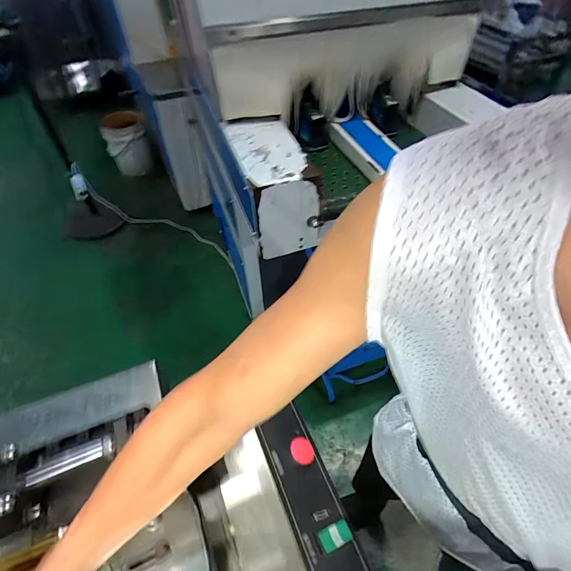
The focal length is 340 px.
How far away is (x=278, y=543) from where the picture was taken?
1.576 ft

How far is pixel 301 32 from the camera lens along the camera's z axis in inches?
30.56

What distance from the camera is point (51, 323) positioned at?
6.702 feet

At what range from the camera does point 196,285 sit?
2327mm

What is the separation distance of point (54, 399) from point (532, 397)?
60.2 cm

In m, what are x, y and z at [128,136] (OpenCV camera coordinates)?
(-1.056, -1.004, 2.317)

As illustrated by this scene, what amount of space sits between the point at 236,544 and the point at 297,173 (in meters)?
0.65

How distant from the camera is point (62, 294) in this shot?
2.05 metres

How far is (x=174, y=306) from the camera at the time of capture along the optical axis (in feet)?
7.80

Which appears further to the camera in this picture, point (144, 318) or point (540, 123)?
point (144, 318)

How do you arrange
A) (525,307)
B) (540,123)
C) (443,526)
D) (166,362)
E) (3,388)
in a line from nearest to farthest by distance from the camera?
(540,123) → (525,307) → (443,526) → (3,388) → (166,362)

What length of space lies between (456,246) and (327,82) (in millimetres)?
870

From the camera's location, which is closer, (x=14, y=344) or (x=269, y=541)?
(x=269, y=541)

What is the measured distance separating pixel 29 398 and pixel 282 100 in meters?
1.76

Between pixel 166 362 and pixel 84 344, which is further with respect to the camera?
pixel 166 362

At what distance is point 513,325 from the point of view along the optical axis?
0.21 metres

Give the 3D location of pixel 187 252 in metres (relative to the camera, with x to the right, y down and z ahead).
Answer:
(-0.626, -0.207, 2.192)

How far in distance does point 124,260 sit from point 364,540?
6.466 feet

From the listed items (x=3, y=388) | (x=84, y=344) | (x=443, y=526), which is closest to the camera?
(x=443, y=526)

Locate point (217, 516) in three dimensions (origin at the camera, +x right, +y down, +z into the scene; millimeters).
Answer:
(-98, 332, 495)

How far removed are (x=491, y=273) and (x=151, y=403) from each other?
50.2cm

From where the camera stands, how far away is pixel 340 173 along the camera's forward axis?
86.2 centimetres

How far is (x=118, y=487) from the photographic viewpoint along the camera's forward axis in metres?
0.30
